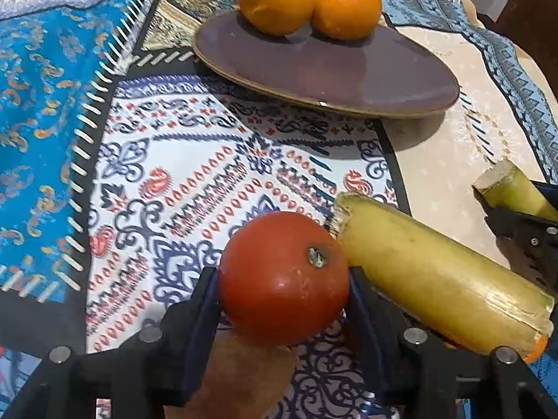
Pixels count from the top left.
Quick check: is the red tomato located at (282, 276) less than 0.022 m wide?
No
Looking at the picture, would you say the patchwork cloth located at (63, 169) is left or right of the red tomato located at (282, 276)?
Left
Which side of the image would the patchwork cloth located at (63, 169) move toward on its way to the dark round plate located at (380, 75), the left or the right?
Right
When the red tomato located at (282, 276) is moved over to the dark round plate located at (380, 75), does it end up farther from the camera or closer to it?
Farther
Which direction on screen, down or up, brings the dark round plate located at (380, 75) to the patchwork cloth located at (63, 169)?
Down
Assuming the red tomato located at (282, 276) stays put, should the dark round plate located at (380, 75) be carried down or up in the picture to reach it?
Down
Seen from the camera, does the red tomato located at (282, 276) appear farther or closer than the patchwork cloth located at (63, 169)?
Closer
